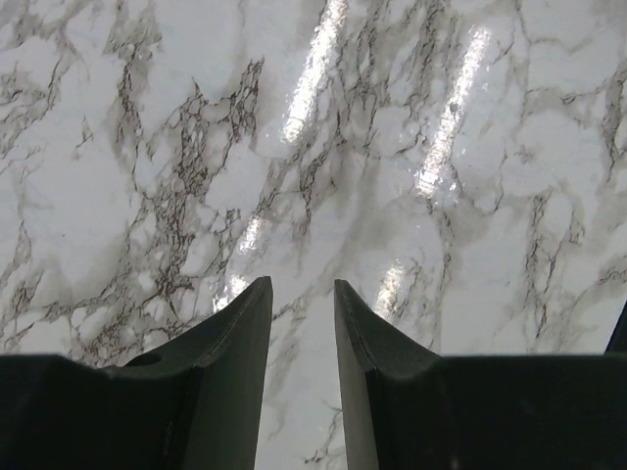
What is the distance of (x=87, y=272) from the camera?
1.003ft

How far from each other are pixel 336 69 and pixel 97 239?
0.237 meters

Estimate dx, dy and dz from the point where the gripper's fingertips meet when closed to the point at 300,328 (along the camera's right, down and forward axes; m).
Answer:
(-0.007, 0.056, 0.172)

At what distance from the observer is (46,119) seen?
297 mm

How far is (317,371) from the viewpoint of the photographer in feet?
1.065

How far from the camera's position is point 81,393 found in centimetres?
3.8

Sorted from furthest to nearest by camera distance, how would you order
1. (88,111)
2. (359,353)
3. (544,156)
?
(544,156) → (88,111) → (359,353)

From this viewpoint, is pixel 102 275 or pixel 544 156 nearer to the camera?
pixel 102 275

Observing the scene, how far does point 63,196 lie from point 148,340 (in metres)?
0.133

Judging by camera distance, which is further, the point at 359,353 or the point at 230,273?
the point at 230,273

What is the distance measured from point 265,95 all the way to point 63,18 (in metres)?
0.165

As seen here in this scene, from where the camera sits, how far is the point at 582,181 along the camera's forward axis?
332 millimetres

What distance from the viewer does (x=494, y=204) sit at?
0.327 m

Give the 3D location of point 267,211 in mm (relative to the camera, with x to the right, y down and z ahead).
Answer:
(-39, -23, 313)

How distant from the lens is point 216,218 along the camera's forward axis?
311mm

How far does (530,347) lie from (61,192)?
1.366 ft

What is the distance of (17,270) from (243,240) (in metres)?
0.181

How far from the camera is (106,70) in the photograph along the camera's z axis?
0.298 metres

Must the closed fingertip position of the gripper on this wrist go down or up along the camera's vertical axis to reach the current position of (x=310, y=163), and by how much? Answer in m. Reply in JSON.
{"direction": "up", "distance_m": 0.081}

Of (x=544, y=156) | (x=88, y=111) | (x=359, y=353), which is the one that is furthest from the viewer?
(x=544, y=156)

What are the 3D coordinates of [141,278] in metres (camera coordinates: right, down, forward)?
(-0.141, 0.032, 0.309)

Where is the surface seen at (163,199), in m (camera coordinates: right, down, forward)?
(-0.123, -0.032, 0.307)

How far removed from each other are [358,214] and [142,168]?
177mm

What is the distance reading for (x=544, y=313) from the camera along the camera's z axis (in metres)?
0.337

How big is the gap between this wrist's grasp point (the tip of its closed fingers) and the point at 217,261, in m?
0.180

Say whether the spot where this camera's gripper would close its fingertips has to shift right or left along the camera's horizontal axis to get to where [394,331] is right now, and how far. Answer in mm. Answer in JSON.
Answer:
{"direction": "right", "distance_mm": 25}

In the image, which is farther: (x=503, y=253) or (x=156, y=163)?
(x=503, y=253)
